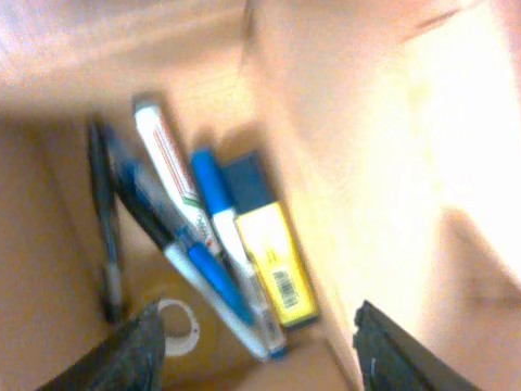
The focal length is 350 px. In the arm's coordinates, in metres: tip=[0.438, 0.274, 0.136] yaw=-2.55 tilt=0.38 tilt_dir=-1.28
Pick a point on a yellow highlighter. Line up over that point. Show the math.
Yellow highlighter: at (264, 232)
Going straight down, the gripper lands at: (240, 239)
Offset right in the picture ≈ 0.014 m
Offset up in the picture ≈ 0.004 m
Picture right, in the arm's axes = (cos(yaw), sin(yaw)) = (cos(-2.55), sin(-2.55)) = (-0.830, -0.558)
Picture up, in the arm's axes = (-sin(yaw), cos(yaw)) = (0.558, -0.830)
Move = offset right * picture right + offset up * picture up = 0.014 * (-0.830, -0.558) + 0.004 * (0.558, -0.830) = (-0.009, -0.011) m
Goal = tip + move = (0.438, 0.274) + (-0.009, -0.011) = (0.429, 0.263) m
Length of the move = sqrt((-0.009)^2 + (-0.011)^2) = 0.014 m
Lined up before moving (within 0.02 m)? 0.014 < 0.02, so yes
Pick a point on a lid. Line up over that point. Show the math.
Lid: at (242, 172)
Going straight down, the gripper lands at: (240, 239)
Offset right in the picture ≈ 0.002 m
Offset up in the picture ≈ 0.040 m
Picture right, in the arm's axes = (cos(yaw), sin(yaw)) = (cos(-2.55), sin(-2.55)) = (-0.830, -0.558)
Picture up, in the arm's axes = (-sin(yaw), cos(yaw)) = (0.558, -0.830)
Move = offset right * picture right + offset up * picture up = 0.002 * (-0.830, -0.558) + 0.040 * (0.558, -0.830) = (0.021, -0.034) m
Goal = tip + move = (0.438, 0.274) + (0.021, -0.034) = (0.459, 0.240) m
Length of the move = sqrt(0.021^2 + (-0.034)^2) = 0.040 m
Lined up before moving (within 0.02 m)? 0.040 >= 0.02, so no
